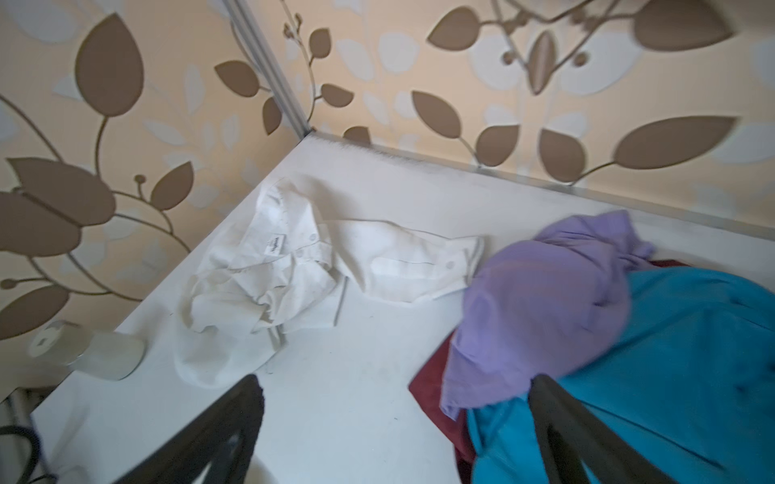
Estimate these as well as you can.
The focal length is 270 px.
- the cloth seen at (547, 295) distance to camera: 286 millimeters
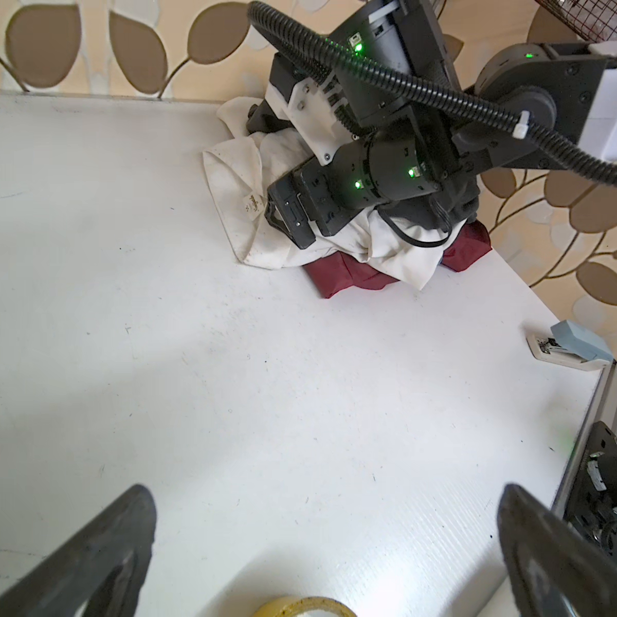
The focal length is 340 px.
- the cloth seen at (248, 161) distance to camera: 439 millimeters
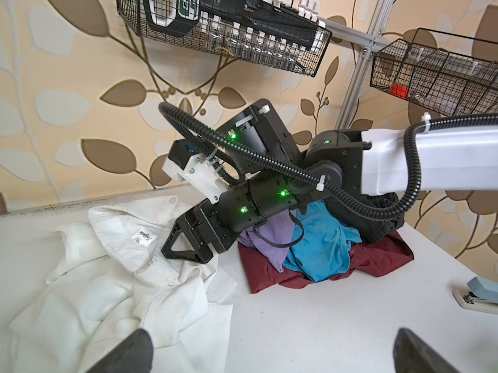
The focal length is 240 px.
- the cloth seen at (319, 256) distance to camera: 484 millimeters
